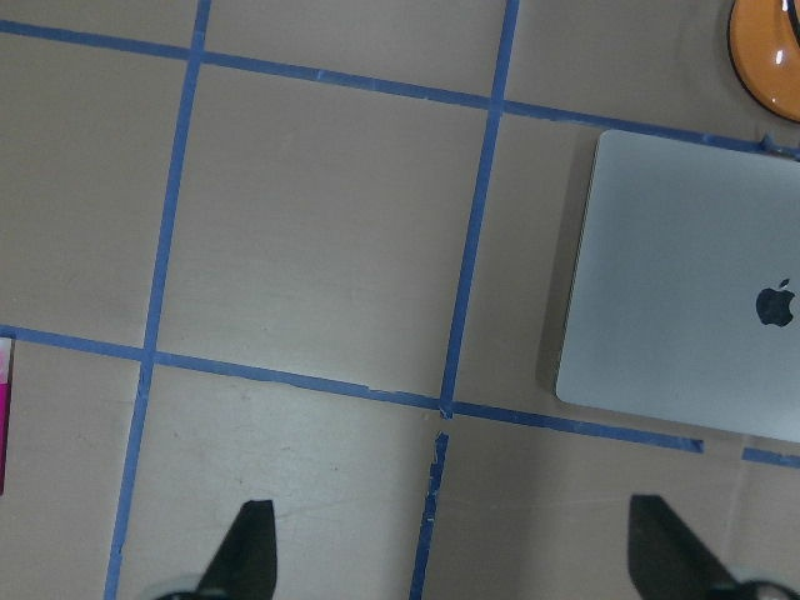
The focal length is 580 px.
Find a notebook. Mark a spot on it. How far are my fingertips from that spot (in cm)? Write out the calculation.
Where the fingertips would meet: pixel (448, 510), depth ~ 16.0 cm
Notebook: pixel (675, 274), depth ~ 45.0 cm
Ahead = object depth - fingertip depth = 45.0 - 16.0 = 29.0 cm
Right of the fingertips ~ 19.9 cm
Down from the fingertips ~ -7.9 cm
Straight-line distance = sqrt(ahead**2 + right**2 + down**2) = sqrt(29.0**2 + 19.9**2 + (-7.9)**2) = 36.0 cm
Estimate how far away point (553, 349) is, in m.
0.461
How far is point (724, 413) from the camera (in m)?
0.451
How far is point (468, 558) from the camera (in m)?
0.464
